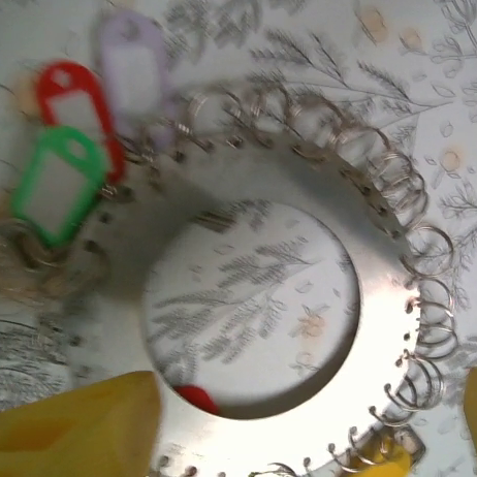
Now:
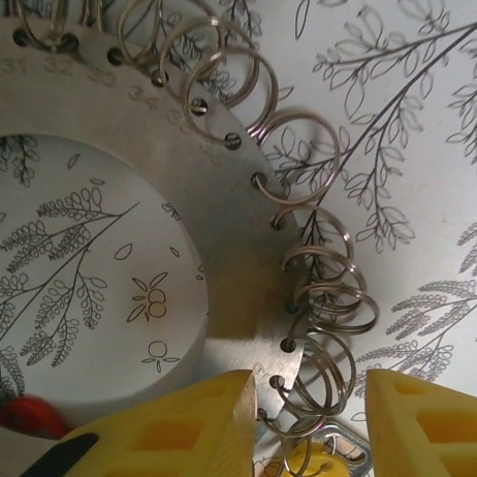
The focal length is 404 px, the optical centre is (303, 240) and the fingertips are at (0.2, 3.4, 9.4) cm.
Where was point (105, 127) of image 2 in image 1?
[324, 208]
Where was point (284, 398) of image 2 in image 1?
[391, 398]
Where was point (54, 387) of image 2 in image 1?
[217, 379]
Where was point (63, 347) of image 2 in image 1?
[236, 349]
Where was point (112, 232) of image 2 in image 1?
[302, 274]
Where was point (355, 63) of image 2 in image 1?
[458, 208]
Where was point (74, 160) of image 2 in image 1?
[293, 224]
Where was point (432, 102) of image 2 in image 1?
out of view
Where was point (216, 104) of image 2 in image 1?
[388, 211]
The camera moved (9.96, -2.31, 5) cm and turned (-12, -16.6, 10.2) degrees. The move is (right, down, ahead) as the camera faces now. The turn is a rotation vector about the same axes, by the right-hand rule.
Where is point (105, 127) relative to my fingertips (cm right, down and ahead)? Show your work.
Same point in image 1: (324, 208)
Lens distortion: small
Corrected for the turn = (324, 208) rotated by (12, 16.6, -10.2) degrees = (435, 101)
Parallax in x = 435 - 105 = 330 px
Pixels from centre = 435 - 303 = 132 px
Depth = (focal length × move right - pixels from centre × move ahead) / parallax = (404 × 9.96 - 132 × 5) / 330 = (4023.84 - 660) / 330 = 3363.84 / 330 = 10.2 cm
Right of the camera = (x - centre x) × depth / focal length = (105 - 303) × 10.2 / 404 = -5.0 cm
Down from the camera = (y - centre y) × depth / focal length = (127 - 240) × 10.2 / 404 = -2.9 cm
Offset = (right, down, depth) - fingertips = (-5.0, -2.9, 10.2) - (0.2, 3.4, 9.4) = (-5.2, -6.3, 0.8) cm
Between the fingers? no
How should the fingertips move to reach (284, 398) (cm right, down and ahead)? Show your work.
Same point in image 1: (391, 398)
Lens distortion: small
Corrected for the turn = (391, 398) rotated by (12, 16.6, -10.2) degrees = (538, 290)
Parallax in x = 538 - 284 = 254 px
Pixels from centre = 538 - 303 = 235 px
Depth = (focal length × move right - pixels from centre × move ahead) / parallax = (404 × 9.96 - 235 × 5) / 254 = (4023.84 - 1175) / 254 = 2848.84 / 254 = 11.2 cm
Right of the camera = (x - centre x) × depth / focal length = (284 - 303) × 11.2 / 404 = -0.5 cm
Down from the camera = (y - centre y) × depth / focal length = (398 - 240) × 11.2 / 404 = 4.4 cm
Offset = (right, down, depth) - fingertips = (-0.5, 4.4, 11.2) - (0.2, 3.4, 9.4) = (-0.7, 1.0, 1.8) cm
Between the fingers? maybe
